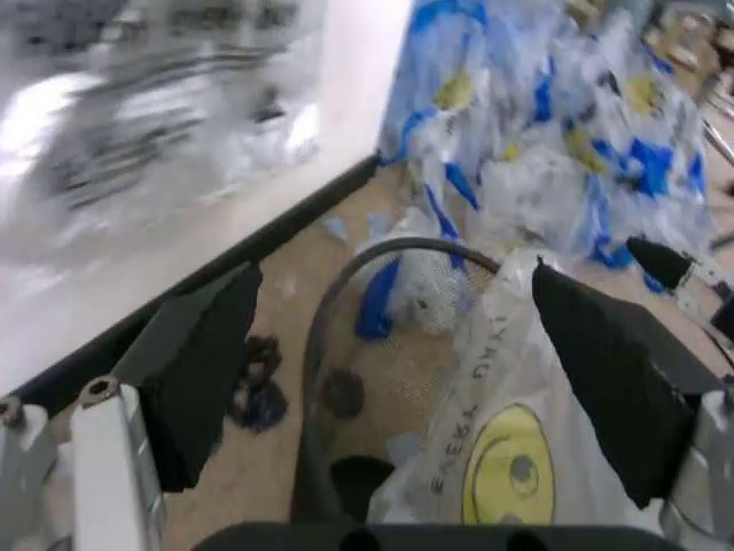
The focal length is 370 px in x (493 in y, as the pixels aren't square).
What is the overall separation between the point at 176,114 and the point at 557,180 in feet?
2.669

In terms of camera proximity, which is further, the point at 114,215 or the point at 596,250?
the point at 596,250

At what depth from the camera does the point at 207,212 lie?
0.467 meters

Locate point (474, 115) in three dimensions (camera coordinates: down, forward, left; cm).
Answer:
(-29.4, 88.7, -25.9)

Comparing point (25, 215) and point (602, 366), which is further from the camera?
point (25, 215)

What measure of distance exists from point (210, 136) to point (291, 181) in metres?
0.278

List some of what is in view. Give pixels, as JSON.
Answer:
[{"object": "round black mesh trash bin", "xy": [333, 299]}]

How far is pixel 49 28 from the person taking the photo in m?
0.204

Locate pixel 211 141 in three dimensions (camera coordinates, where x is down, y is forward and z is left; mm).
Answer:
(-88, 317, 132)

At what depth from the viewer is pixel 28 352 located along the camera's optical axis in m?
0.348

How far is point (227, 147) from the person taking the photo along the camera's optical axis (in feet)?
1.100

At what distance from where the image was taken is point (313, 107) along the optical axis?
0.422 meters

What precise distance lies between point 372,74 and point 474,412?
19.97 inches

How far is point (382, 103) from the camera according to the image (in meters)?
0.742

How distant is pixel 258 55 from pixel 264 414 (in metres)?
0.316

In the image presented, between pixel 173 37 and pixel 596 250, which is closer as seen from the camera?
pixel 173 37

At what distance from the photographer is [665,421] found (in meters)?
0.076

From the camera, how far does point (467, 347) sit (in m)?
0.334
